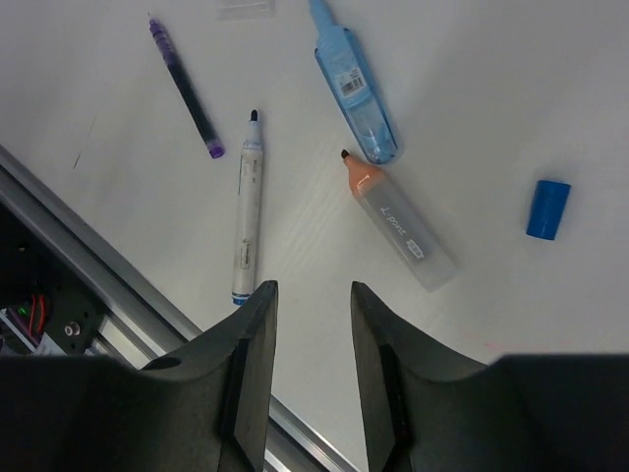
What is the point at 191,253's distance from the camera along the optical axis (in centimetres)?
30.6

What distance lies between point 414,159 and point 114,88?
9.80 inches

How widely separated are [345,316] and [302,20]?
19.8 cm

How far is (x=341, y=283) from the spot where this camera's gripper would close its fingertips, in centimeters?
11.6

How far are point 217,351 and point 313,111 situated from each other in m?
0.20

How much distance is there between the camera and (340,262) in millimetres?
261

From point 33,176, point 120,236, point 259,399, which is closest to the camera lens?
point 259,399

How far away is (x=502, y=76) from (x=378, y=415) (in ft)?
0.67

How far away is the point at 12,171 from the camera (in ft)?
1.22

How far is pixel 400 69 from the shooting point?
23.1 cm

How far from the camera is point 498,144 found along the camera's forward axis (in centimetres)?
21.8

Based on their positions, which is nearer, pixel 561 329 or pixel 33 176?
pixel 561 329

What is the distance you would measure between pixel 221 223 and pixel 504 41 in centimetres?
21.7

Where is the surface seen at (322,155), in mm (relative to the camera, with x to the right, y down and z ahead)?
(3, -56, 255)

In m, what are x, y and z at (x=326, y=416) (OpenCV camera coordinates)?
(0.006, 0.130, 0.283)

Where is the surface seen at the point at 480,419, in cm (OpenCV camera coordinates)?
(1.7, 1.9, 4.0)

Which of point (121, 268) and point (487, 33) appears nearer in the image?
point (487, 33)

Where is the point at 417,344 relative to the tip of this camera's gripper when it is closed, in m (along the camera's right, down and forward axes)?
(0.024, 0.004, -0.064)

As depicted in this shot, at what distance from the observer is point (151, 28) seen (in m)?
0.28

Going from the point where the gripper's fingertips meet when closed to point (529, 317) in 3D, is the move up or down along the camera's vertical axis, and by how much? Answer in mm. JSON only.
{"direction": "down", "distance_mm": 26}

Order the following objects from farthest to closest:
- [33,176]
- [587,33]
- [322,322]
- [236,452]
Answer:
[33,176] → [322,322] → [587,33] → [236,452]

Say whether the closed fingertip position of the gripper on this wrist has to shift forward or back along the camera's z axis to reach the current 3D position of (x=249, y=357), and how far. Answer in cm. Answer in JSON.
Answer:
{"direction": "back", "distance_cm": 6.6}

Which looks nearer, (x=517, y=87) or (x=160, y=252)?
(x=517, y=87)

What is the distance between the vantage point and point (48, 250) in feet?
1.17

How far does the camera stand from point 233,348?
0.08 meters

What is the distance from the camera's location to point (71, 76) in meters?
0.33

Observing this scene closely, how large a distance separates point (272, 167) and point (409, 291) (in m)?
0.12
